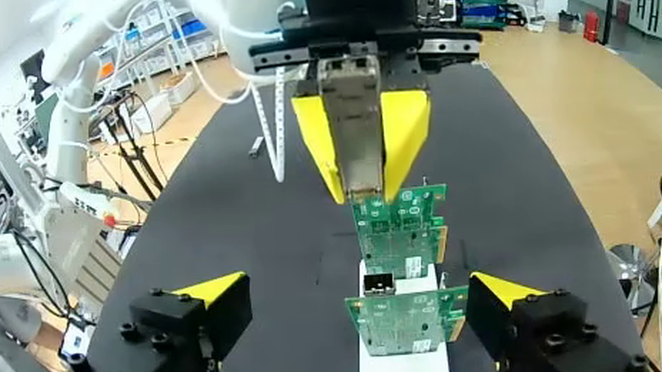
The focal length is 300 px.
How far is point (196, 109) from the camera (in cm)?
261.4
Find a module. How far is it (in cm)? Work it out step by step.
Position in the image: (403, 238)
Endpoints: (360, 241), (445, 228)
Size in pixels = √((445 - 360)² + (241 - 228)²) = 86 px
Physical size ≈ 6.6 cm
Depth = focal length × physical size / size in pixels = 300 × 6.6 / 86 = 23.0 cm
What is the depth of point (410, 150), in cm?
10.5
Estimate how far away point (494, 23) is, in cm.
320.5
